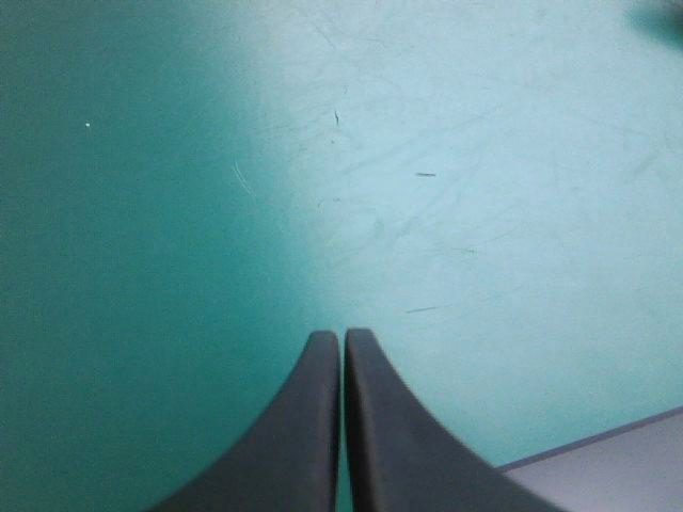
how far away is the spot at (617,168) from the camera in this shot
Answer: roughly 24.5 cm
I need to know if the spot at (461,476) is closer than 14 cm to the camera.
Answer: yep
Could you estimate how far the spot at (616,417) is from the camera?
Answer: roughly 21.8 cm
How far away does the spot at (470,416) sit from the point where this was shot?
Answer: roughly 22.0 cm
